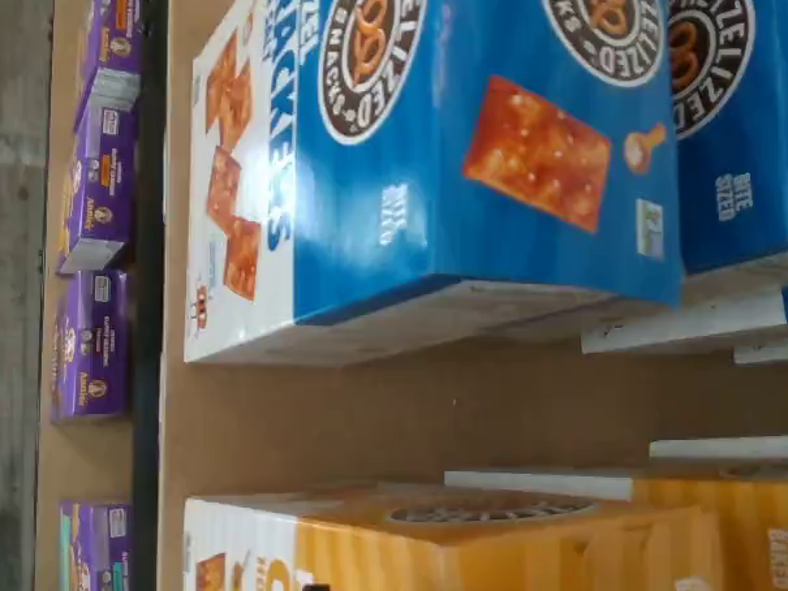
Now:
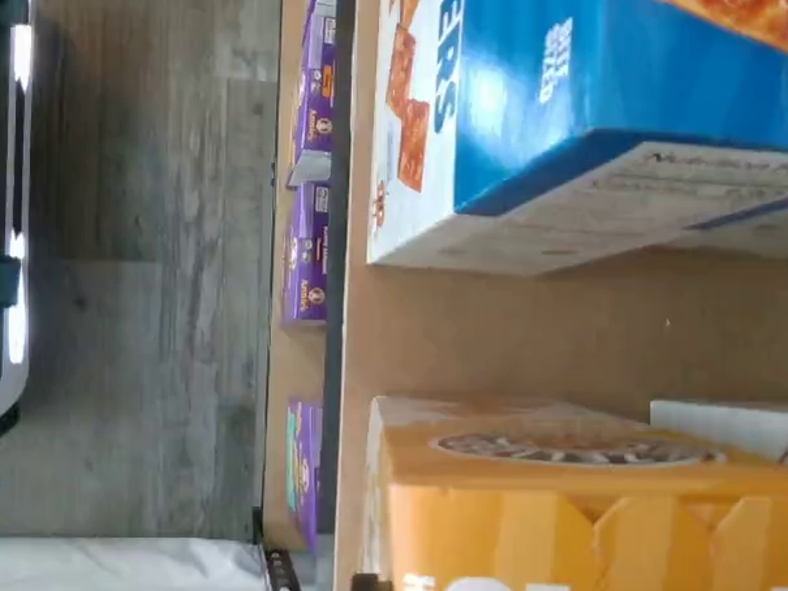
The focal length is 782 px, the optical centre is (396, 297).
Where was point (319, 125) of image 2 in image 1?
[97, 214]
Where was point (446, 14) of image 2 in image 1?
[276, 151]
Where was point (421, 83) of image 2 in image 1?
[249, 205]
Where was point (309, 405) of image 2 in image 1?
[89, 506]
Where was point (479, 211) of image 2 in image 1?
[316, 322]
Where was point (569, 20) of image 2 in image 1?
[404, 185]
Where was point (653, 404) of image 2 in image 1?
[447, 474]
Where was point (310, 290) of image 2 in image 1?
[90, 383]
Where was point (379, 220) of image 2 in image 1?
[201, 322]
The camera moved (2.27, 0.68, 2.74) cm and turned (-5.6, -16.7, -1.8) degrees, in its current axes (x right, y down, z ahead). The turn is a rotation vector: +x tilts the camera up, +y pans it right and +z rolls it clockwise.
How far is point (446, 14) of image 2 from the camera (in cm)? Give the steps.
In image 1: (276, 151)
Lens distortion: small
Corrected for the turn = (276, 151) rotated by (5.6, 16.7, 1.8) degrees = (512, 70)
Shift in x = 512 - 446 = 66 px
Pixels from centre = 512 - 396 = 116 px
Depth = (focal length * move right - pixels from centre * move ahead) / shift = (782 * 2.27 - 116 * 2.74) / 66 = (1775.14 - 317.84) / 66 = 1457.3 / 66 = 22.1 cm
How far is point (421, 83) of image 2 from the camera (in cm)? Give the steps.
In image 1: (249, 205)
Lens distortion: small
Corrected for the turn = (249, 205) rotated by (5.6, 16.7, 1.8) degrees = (483, 126)
Shift in x = 483 - 421 = 62 px
Pixels from centre = 483 - 396 = 87 px
Depth = (focal length * move right - pixels from centre * move ahead) / shift = (782 * 2.27 - 87 * 2.74) / 62 = (1775.14 - 238.38) / 62 = 1536.76 / 62 = 24.8 cm
